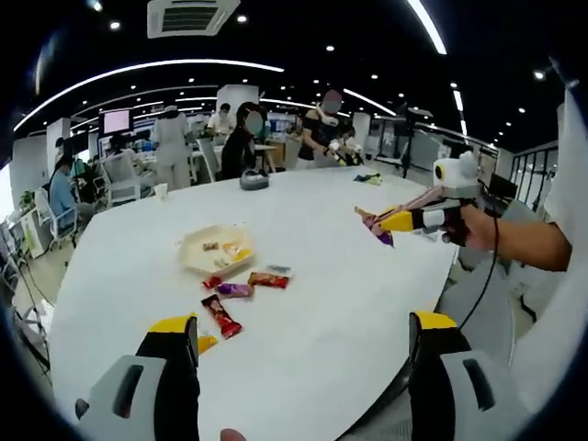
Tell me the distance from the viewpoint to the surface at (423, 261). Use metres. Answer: 0.507
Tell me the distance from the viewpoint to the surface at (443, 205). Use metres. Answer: 0.236
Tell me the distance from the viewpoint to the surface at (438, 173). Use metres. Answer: 0.251
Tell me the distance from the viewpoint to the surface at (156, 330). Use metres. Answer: 0.067
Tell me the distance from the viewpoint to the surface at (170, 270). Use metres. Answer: 0.397
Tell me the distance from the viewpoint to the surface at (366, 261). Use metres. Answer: 0.502
